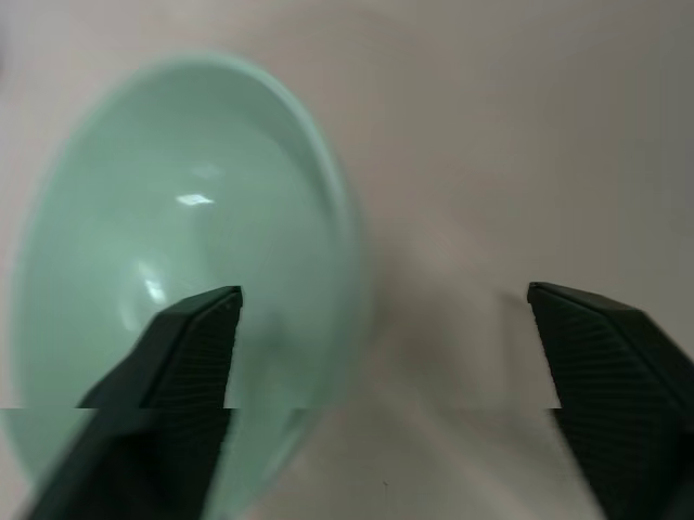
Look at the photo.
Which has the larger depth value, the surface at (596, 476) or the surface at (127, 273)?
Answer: surface at (127, 273)
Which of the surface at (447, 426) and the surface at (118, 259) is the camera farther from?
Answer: surface at (118, 259)
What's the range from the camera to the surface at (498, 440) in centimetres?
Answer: 11.6
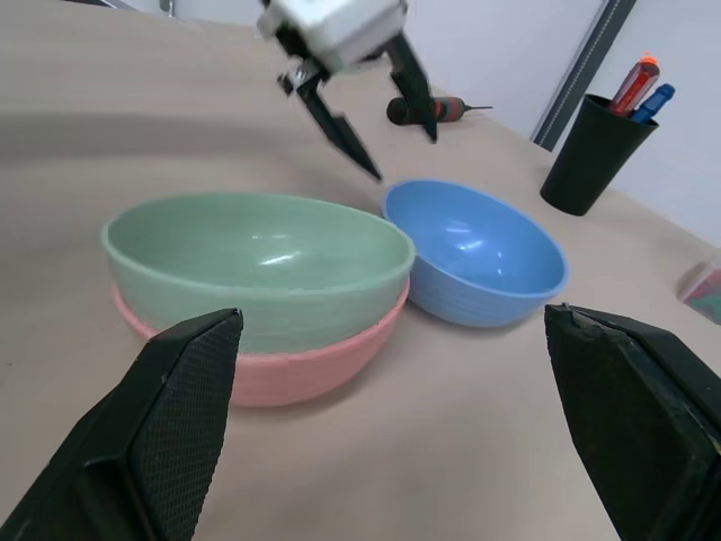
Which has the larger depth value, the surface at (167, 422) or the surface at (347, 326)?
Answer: surface at (347, 326)
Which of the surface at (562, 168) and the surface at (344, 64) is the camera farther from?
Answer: surface at (562, 168)
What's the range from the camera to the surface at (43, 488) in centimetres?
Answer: 5.4
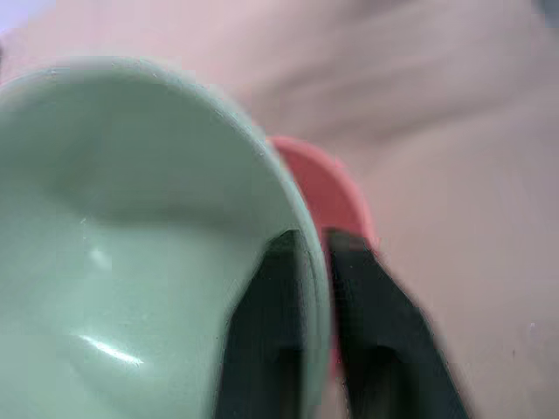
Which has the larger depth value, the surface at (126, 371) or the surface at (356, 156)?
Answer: surface at (356, 156)
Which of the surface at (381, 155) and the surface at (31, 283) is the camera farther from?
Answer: surface at (381, 155)
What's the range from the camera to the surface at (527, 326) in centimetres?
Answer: 15.3
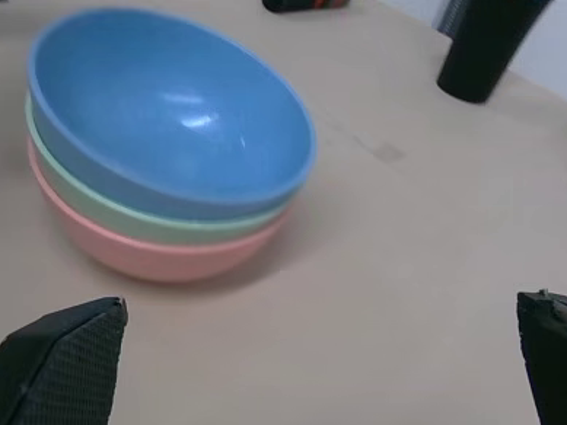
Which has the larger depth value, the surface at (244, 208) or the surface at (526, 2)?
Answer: surface at (526, 2)
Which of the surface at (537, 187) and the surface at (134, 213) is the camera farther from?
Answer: surface at (537, 187)
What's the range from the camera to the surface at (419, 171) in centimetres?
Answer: 47.0
